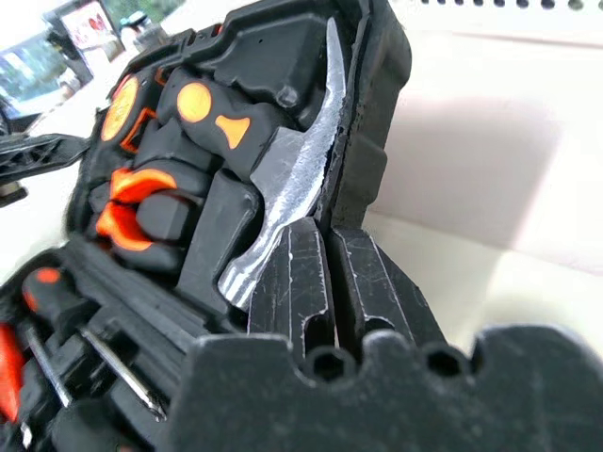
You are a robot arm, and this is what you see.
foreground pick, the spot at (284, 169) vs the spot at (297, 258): the spot at (297, 258)
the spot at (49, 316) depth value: 17.1 cm
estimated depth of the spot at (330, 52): 12.1 cm
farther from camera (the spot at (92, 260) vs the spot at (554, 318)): the spot at (92, 260)
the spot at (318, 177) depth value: 10.9 cm
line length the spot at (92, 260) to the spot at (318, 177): 13.9 cm
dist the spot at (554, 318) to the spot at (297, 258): 11.0 cm
